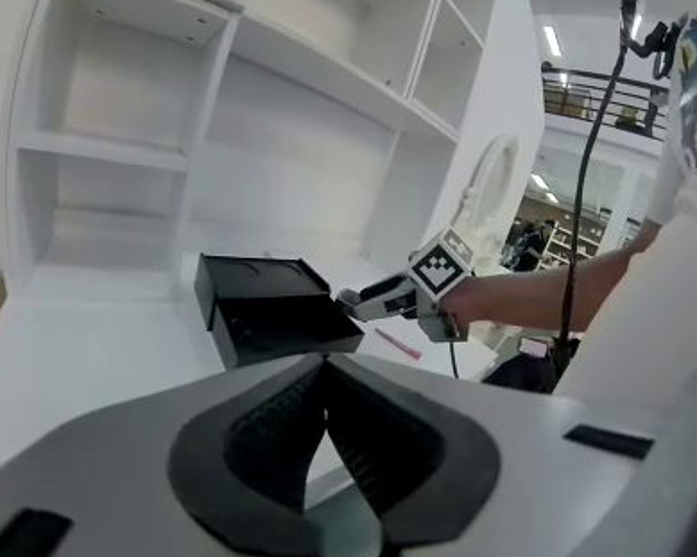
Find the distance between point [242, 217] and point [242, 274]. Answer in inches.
Roughly 9.9 inches
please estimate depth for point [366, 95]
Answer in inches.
Roughly 20.6 inches
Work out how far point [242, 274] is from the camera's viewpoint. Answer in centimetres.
Roughly 48.8 centimetres
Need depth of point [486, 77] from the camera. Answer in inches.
Roughly 38.3 inches
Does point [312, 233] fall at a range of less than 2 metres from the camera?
Yep
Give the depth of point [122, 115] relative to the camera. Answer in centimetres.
Roughly 36.6 centimetres
